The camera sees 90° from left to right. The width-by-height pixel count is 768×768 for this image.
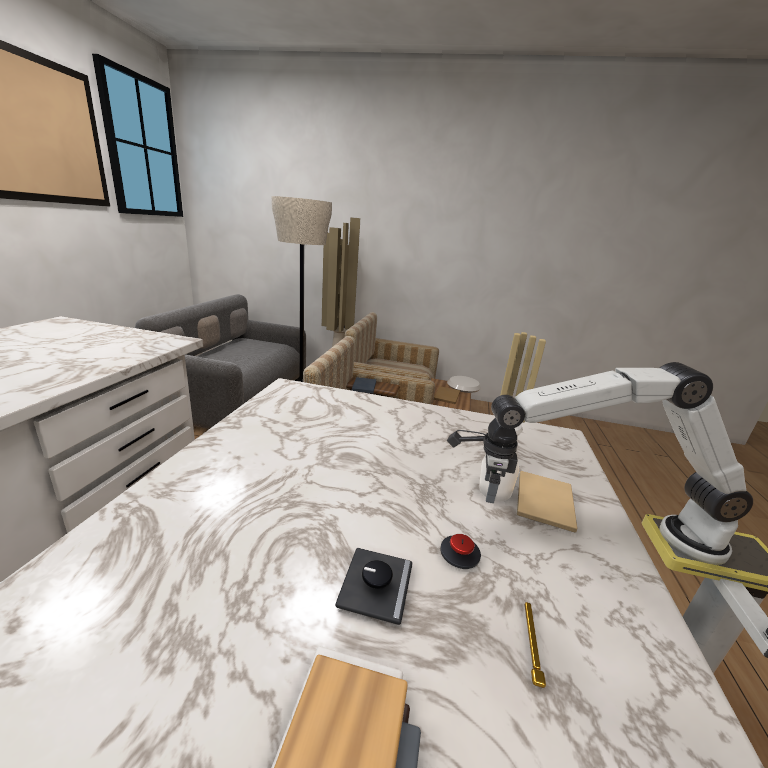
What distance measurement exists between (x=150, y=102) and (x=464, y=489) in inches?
170.43

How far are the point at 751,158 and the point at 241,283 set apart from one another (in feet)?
15.33

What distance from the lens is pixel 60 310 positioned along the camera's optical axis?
2968mm

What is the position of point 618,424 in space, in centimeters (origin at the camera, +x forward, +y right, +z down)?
(387.3, 239.5, 41.4)

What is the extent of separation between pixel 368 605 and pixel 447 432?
830 mm

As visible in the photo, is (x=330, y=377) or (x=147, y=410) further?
(x=330, y=377)

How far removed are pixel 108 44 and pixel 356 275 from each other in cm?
259.9

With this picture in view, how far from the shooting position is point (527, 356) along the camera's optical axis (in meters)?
1.02

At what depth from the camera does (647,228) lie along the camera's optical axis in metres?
3.24

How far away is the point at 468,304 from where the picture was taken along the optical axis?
3791 mm

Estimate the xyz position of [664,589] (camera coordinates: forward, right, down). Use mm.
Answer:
(903, 668, 489)

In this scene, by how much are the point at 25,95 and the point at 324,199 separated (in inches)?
85.17

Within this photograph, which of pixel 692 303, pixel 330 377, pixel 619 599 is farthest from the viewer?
pixel 692 303

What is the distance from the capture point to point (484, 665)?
0.71 metres

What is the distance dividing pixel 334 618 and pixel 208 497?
0.51 metres

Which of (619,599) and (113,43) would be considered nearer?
(619,599)

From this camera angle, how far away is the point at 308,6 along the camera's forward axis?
2615 millimetres

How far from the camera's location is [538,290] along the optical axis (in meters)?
3.60

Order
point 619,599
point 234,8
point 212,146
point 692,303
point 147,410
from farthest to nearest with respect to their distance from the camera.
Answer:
point 212,146
point 692,303
point 234,8
point 147,410
point 619,599

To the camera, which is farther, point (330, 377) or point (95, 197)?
point (95, 197)

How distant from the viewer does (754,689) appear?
5.235 feet

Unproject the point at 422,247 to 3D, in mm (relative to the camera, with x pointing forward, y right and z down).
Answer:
(3693, 375, -1329)

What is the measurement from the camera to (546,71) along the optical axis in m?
3.02
